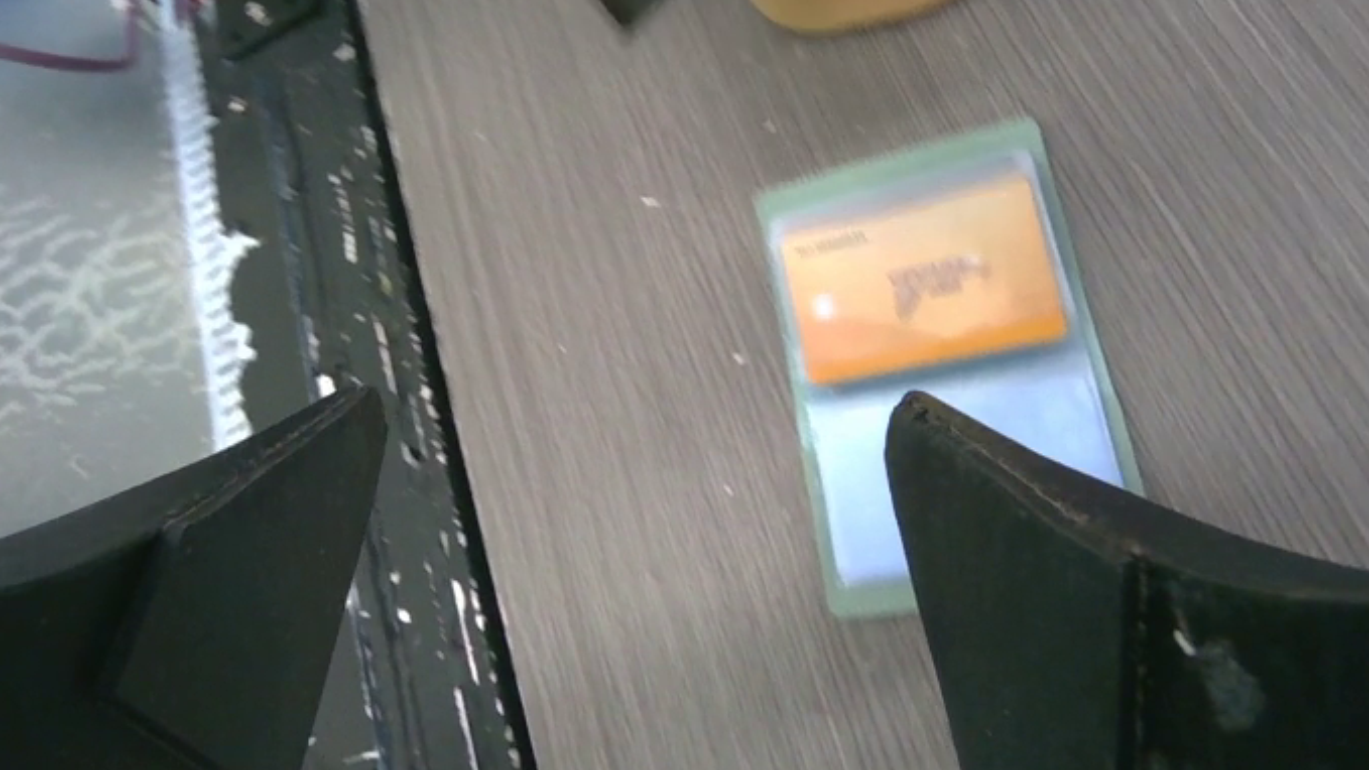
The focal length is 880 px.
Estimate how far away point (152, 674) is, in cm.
8.2
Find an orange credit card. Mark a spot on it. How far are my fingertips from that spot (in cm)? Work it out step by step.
Where the fingertips would meet: at (627, 411), depth ≈ 14.9 cm
Orange credit card: at (924, 285), depth ≈ 29.4 cm
Ahead = object depth - fingertip depth = 29.4 - 14.9 = 14.5 cm
Right of the fingertips ≈ 9.7 cm
Down from the fingertips ≈ -2.5 cm
Distance = √(ahead² + right² + down²) = √(14.5² + 9.7² + (-2.5)²) = 17.6 cm
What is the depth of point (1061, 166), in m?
0.303
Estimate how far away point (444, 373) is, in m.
0.393
